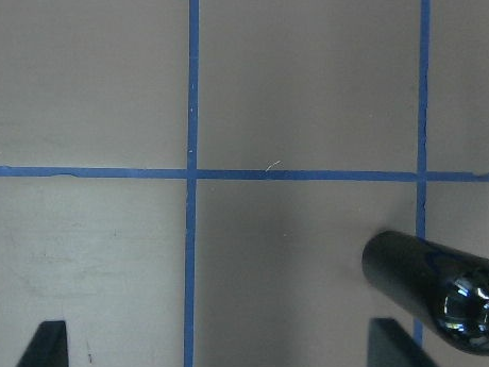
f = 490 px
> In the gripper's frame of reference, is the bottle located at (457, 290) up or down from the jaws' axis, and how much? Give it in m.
Go 0.063 meters down.
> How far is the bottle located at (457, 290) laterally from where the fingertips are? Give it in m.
Roughly 0.192 meters to the right.
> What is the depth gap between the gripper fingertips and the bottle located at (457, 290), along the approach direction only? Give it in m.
It's 0.190 meters.
